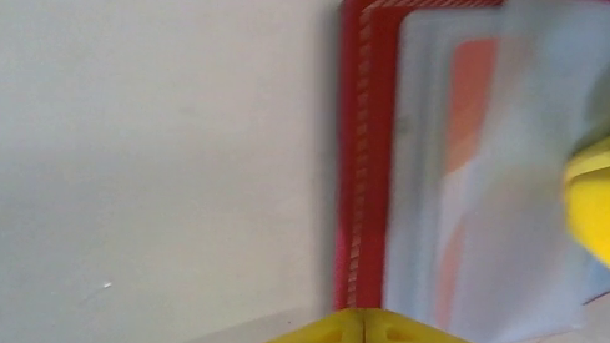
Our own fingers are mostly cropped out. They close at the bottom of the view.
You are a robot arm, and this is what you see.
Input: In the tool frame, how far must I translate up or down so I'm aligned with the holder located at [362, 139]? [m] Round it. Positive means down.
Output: -0.03
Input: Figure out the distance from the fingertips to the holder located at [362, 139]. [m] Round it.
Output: 0.04
